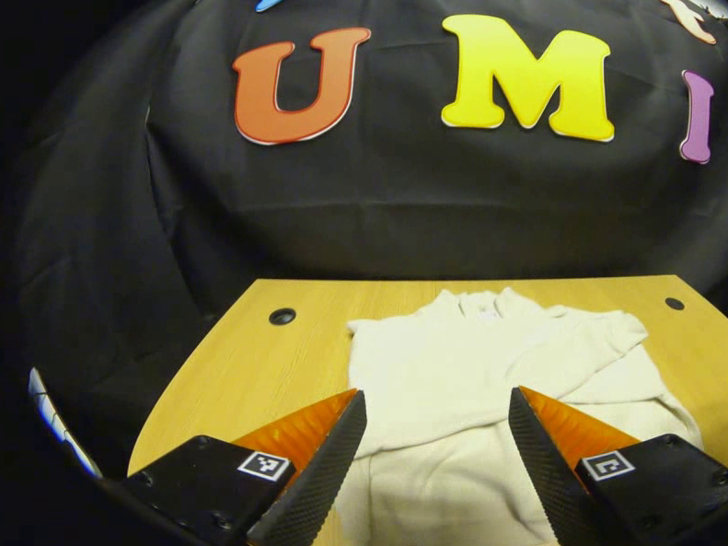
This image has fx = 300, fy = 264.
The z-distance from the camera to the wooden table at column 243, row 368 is 0.397 m.
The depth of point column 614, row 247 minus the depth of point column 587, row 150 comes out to 0.080 m.
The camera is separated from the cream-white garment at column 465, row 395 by 0.295 m.
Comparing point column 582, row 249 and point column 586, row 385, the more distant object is point column 582, row 249.
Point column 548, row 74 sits 0.335 m from the camera.
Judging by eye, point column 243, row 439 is 0.091 m from the camera.
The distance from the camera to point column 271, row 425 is 0.105 m.
